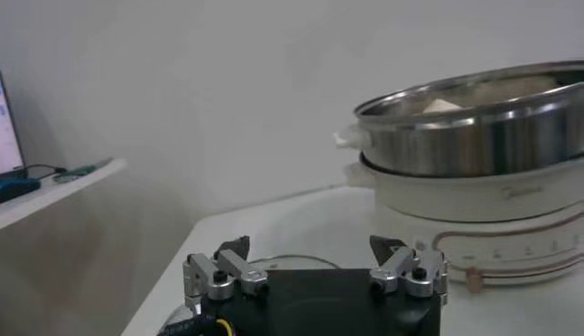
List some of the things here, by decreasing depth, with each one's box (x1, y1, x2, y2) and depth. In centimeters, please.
- computer monitor: [0, 73, 26, 180]; 68.1 cm
- white electric cooker: [335, 61, 584, 291]; 30.4 cm
- stainless steel steamer pot: [355, 60, 584, 178]; 28.1 cm

